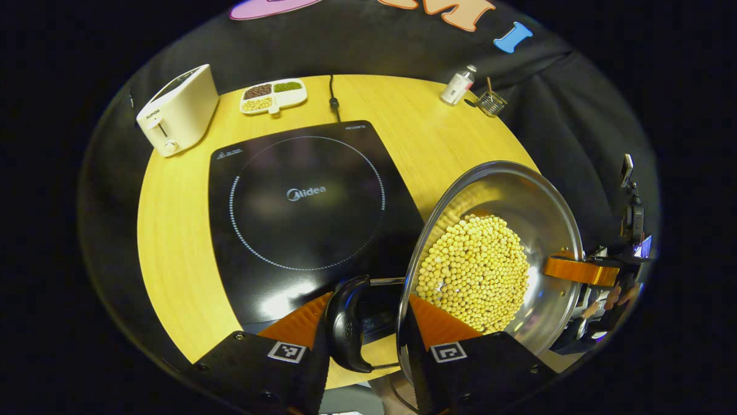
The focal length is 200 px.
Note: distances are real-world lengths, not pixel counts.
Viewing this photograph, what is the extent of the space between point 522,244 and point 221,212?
392 millimetres

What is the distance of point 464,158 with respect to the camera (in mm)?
395

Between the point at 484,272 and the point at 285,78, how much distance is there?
2.049ft

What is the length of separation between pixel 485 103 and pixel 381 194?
63.1 cm

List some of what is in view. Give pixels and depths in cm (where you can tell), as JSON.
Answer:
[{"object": "wood-grain desk", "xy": [173, 235]}, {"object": "flat black glass cooktop", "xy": [302, 205]}, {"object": "round steel pot", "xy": [528, 235], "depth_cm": 19.7}]

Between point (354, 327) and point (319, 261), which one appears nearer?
point (354, 327)

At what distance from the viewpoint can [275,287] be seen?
0.560ft

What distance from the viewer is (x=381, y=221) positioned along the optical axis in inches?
9.24

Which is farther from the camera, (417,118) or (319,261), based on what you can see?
(417,118)

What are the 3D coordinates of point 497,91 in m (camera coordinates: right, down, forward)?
(0.553, -0.577, 0.558)

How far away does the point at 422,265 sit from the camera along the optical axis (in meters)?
0.175

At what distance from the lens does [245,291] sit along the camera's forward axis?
16.0 centimetres

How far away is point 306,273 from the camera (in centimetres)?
18.6

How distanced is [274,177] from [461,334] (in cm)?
25.3

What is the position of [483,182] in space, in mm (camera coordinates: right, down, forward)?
(111, -28, 166)

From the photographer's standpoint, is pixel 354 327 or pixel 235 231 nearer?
pixel 354 327

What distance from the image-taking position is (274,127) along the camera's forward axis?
0.309 m

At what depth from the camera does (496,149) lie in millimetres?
461
